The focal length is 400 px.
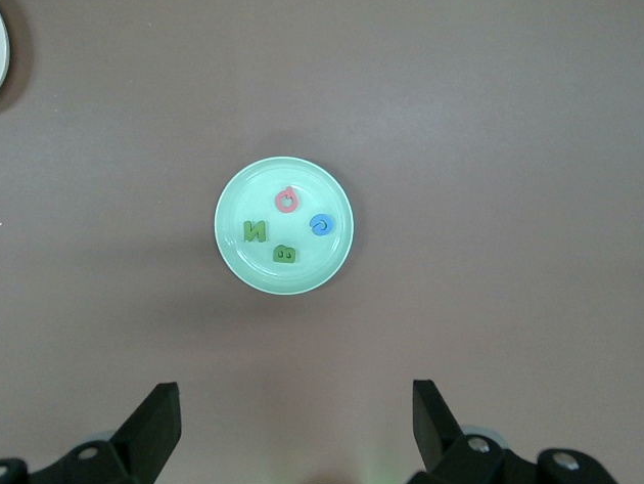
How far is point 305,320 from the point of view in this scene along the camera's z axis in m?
0.61

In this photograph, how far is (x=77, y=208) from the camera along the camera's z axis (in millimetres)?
590

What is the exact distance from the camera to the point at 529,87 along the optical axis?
1.798 feet

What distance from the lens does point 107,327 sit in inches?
24.45

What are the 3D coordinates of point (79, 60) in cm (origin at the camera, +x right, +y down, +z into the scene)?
(-34.3, -25.6, 55.6)

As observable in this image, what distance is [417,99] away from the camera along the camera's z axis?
1.820 ft

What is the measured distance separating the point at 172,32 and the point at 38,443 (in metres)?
0.69

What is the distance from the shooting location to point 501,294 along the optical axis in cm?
59.8

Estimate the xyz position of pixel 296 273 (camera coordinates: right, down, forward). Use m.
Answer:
(-0.037, 0.047, 0.588)

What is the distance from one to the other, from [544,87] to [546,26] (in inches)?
3.14

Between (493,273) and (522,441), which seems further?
(522,441)

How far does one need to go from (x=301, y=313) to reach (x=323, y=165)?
0.23 meters

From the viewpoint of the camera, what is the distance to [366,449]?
2.121ft

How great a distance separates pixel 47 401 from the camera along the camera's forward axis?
64.3cm

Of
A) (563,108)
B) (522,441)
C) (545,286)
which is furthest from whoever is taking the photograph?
(522,441)

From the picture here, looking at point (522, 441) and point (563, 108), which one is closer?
point (563, 108)

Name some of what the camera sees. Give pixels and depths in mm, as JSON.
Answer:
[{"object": "mint plate", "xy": [238, 202], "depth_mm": 576}]

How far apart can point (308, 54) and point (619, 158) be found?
0.47 metres
